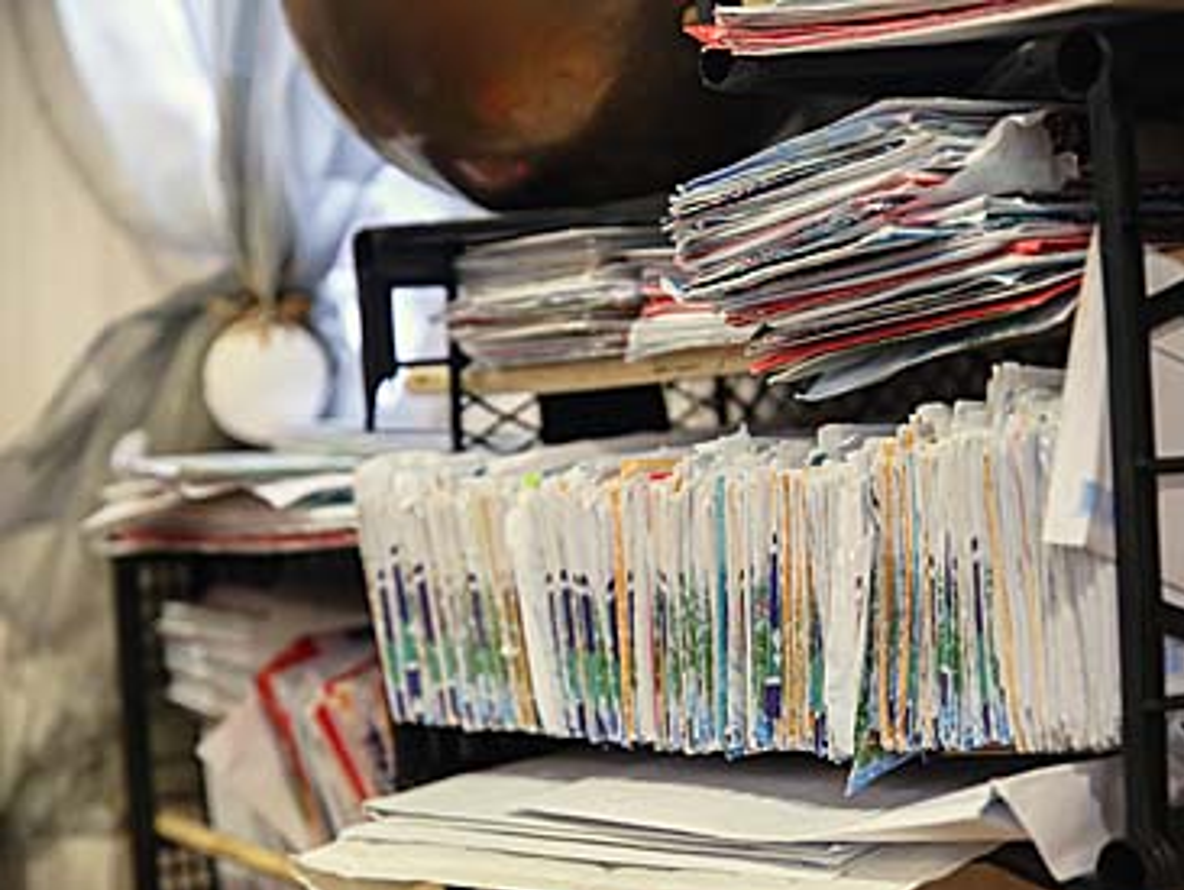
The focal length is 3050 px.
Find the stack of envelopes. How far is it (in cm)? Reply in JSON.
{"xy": [551, 296], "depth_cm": 140.4}
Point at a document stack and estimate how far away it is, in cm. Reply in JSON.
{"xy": [752, 593], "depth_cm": 124.9}
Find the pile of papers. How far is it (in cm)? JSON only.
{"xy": [713, 833], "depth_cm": 122.7}
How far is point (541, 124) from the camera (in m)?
1.382
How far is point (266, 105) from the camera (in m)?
1.806
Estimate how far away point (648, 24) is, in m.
1.358
